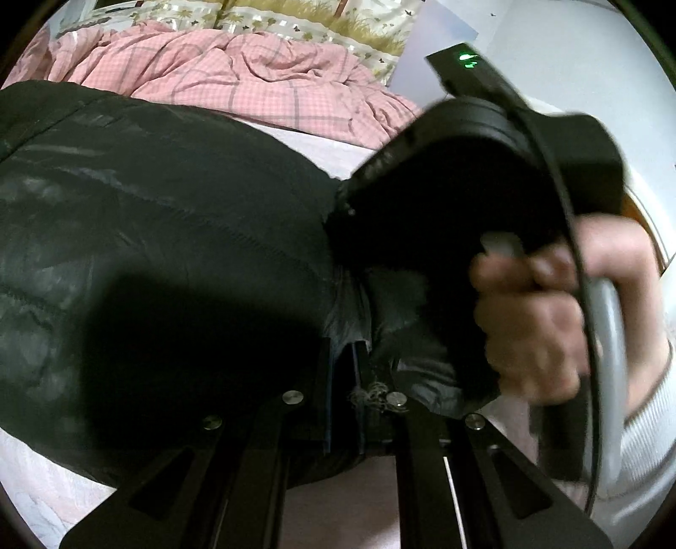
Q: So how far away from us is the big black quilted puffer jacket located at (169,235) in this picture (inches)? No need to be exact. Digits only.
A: 4
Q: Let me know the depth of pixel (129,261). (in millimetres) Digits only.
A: 87
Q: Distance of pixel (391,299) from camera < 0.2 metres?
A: Yes
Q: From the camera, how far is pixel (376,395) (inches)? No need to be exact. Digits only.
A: 3
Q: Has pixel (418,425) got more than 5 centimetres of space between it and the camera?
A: Yes
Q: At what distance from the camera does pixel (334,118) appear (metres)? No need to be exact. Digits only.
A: 0.39
